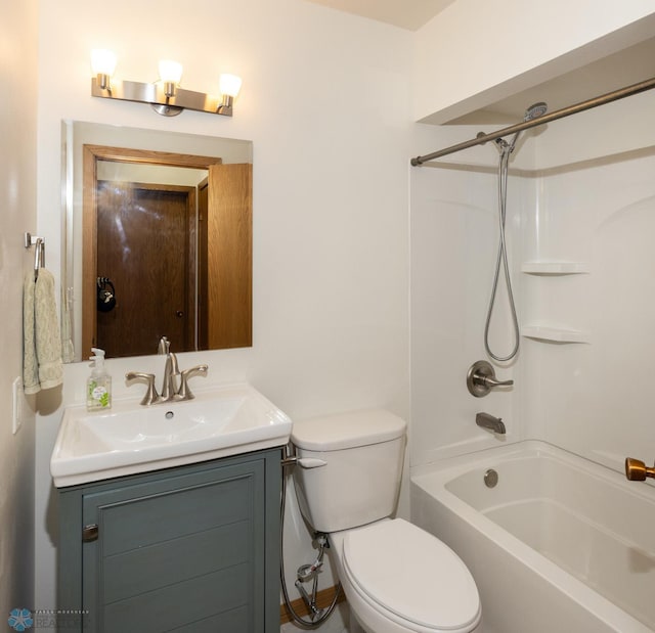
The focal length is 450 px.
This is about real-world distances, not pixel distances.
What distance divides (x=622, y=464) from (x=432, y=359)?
3.21ft

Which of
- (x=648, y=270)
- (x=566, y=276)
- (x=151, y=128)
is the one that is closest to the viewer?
(x=151, y=128)

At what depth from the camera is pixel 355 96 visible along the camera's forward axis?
202cm

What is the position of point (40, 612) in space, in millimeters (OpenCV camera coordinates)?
(-1008, 1038, 1592)

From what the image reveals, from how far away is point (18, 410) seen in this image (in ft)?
4.14

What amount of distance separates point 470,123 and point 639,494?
189cm

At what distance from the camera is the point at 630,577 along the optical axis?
6.32 feet

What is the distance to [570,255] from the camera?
2.34 meters

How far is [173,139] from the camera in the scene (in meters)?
1.70

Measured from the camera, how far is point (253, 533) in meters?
1.46

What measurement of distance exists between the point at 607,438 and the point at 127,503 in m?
2.10

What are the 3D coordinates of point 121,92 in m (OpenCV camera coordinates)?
(-0.73, -0.79, 1.60)

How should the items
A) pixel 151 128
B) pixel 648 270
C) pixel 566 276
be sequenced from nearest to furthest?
pixel 151 128, pixel 648 270, pixel 566 276

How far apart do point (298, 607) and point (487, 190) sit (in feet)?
7.22

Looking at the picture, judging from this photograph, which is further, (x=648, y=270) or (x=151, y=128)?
(x=648, y=270)

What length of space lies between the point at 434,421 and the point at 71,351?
1.63 m

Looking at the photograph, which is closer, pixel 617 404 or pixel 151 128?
pixel 151 128

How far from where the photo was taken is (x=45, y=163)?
1.52 meters

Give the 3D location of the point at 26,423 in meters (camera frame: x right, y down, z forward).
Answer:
(-0.93, 0.33, 1.39)

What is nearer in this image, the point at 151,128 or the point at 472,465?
the point at 151,128

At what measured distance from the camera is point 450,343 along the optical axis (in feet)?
7.50

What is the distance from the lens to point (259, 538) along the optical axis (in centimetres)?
147

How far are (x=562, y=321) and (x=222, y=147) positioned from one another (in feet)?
6.20
